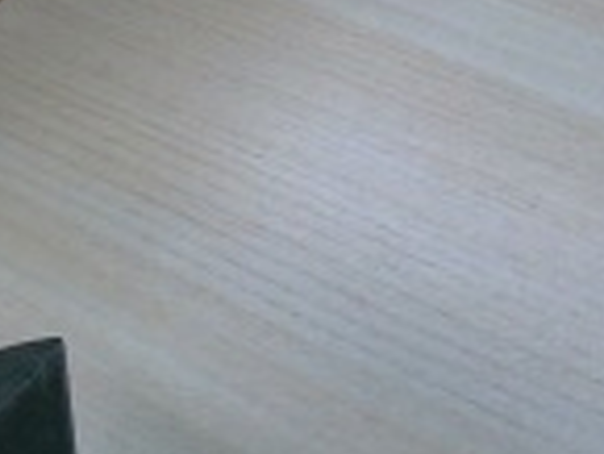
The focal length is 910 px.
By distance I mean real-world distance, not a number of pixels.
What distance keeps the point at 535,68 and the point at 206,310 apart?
62 millimetres

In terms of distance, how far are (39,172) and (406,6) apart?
64 millimetres

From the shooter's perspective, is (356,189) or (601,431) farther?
(356,189)

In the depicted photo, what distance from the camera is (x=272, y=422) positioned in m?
0.113

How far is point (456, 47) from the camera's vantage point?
144 mm

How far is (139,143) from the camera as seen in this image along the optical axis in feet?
0.468

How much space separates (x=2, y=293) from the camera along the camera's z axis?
0.131 meters

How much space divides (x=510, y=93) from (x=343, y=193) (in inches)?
1.19

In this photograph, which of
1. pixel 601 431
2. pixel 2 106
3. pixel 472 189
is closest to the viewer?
pixel 601 431

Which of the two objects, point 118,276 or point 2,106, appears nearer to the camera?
point 118,276

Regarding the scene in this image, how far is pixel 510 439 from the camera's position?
4.21 inches

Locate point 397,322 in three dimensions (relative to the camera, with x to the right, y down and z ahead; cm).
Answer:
(1.3, 1.3, 11.8)

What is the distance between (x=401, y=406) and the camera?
11.2 cm

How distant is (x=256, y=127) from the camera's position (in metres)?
0.141

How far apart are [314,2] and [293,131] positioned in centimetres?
2.7

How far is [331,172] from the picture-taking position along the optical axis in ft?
0.439

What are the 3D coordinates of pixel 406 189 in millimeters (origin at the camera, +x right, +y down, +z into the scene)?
(15, -5, 130)

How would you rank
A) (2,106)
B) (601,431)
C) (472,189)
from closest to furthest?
(601,431), (472,189), (2,106)

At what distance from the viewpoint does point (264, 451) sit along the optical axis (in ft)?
0.365

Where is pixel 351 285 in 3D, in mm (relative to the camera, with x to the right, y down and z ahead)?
(7, 8, 123)

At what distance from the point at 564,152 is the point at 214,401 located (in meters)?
0.061

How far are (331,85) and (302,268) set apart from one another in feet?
0.109

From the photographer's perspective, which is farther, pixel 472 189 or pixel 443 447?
pixel 472 189
